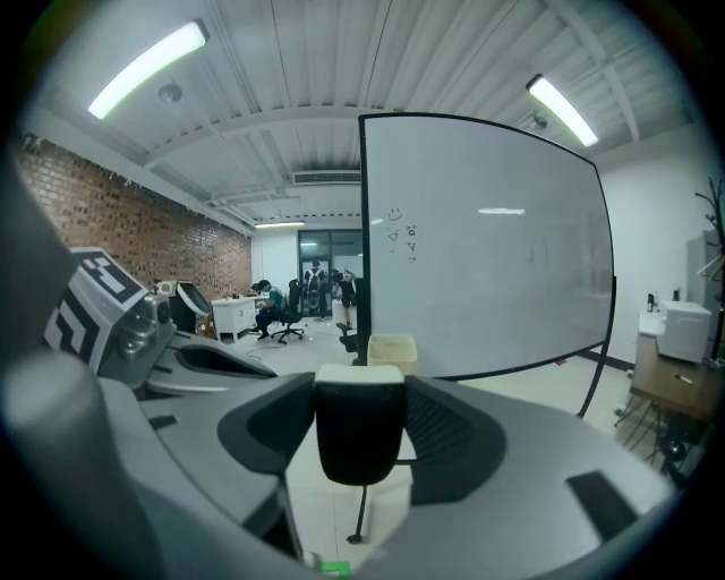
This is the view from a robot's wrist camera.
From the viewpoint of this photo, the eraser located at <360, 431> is 0.082 m away.
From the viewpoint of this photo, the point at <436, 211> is 0.445 m away.
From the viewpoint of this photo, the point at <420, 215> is 0.451 m away.
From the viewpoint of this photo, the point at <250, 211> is 3.150 m away.
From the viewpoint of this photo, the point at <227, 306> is 2.611 m away.
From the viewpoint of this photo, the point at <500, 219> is 0.422 m away.
